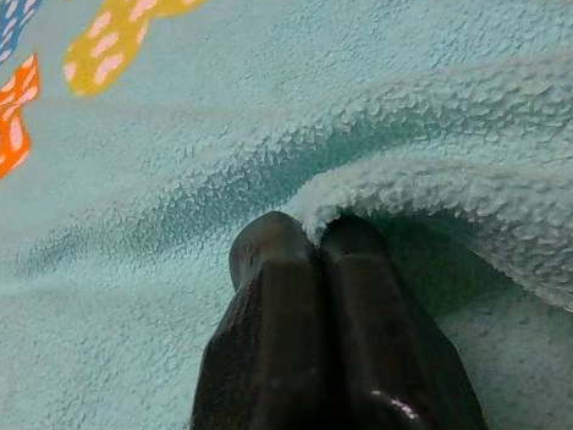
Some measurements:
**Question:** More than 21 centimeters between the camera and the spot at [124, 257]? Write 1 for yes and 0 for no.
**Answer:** 0

